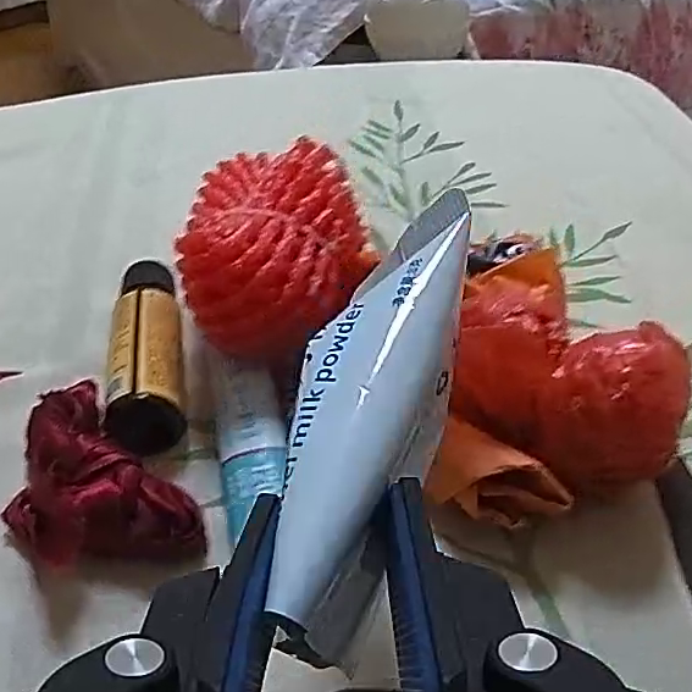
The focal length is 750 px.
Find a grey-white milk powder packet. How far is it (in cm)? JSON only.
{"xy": [372, 410], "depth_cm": 11.9}
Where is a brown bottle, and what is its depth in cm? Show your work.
Pixel: (144, 370)
Endpoints: (108, 359), (184, 359)
Size in pixels = 184 - 108 = 76 px
Physical size ≈ 2.3 cm
Distance = focal length · physical size / size in pixels = 750 · 2.3 / 76 = 22.7 cm
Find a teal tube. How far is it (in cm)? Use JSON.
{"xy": [245, 455], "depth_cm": 20.0}
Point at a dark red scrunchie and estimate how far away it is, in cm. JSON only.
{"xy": [99, 504], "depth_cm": 17.5}
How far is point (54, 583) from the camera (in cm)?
17.9
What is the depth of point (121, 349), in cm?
21.6
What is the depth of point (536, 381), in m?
0.18
